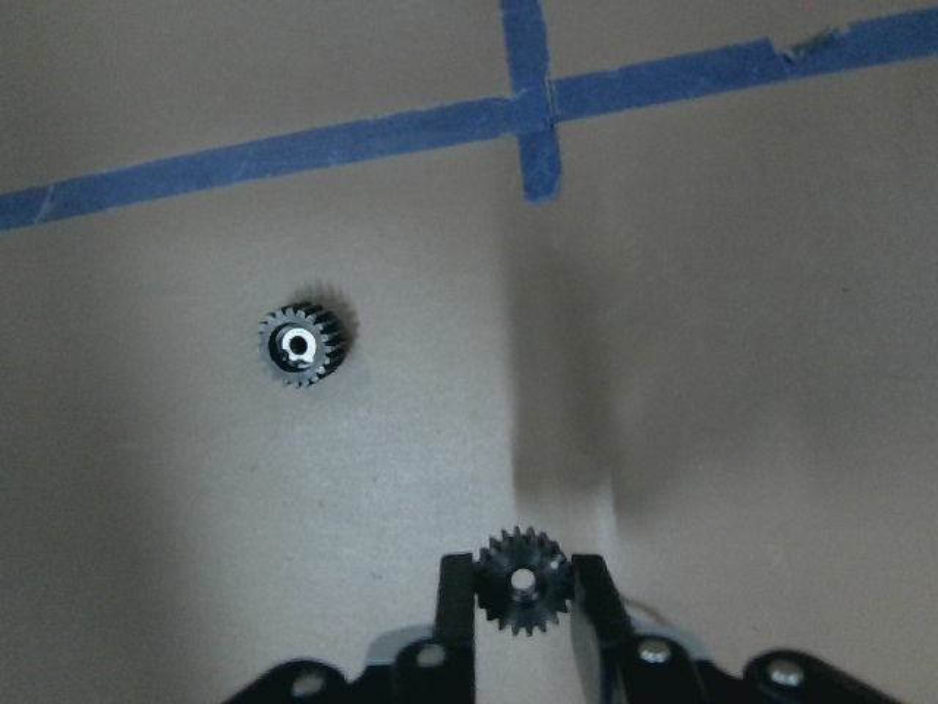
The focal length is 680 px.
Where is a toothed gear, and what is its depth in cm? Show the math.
Position in the image: (522, 571)
Opposite edges: (521, 531), (527, 632)
Apparent span = sqrt((527 - 521)^2 + (632 - 531)^2) = 101 px
Actual span ≈ 2.3 cm
Distance = focal length * actual span / apparent span = 680 * 2.3 / 101 = 15.5 cm
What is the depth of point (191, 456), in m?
0.200
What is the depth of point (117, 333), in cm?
19.7
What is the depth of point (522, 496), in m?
0.184
